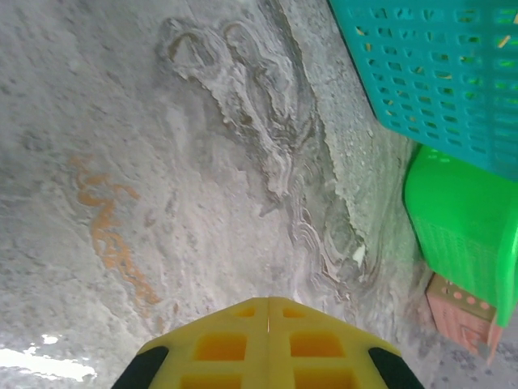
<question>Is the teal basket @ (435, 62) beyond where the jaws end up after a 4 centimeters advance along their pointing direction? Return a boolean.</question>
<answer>true</answer>
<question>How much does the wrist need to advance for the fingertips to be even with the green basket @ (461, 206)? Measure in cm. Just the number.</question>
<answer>15.4</answer>
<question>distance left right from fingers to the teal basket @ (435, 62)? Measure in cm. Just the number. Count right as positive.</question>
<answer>+7.7</answer>
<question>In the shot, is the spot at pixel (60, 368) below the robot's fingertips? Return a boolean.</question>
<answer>true</answer>
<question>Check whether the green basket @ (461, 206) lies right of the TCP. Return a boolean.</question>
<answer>true</answer>
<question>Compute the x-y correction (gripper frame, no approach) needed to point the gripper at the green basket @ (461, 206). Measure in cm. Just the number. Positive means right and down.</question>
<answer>[+15.4, +4.4]</answer>
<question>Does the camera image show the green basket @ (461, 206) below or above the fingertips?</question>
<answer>above</answer>
